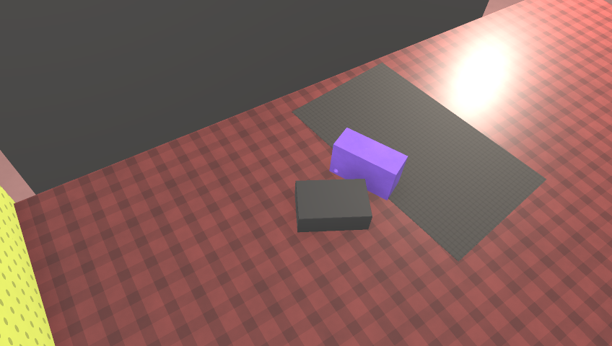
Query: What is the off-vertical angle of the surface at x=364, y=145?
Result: 90 deg
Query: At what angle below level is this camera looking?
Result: 52 deg
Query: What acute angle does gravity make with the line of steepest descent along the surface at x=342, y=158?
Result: 0 deg
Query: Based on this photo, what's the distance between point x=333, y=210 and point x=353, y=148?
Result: 11.9 cm
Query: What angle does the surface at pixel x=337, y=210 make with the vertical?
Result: 90 deg
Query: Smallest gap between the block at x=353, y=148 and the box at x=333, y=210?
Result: 1.0 cm
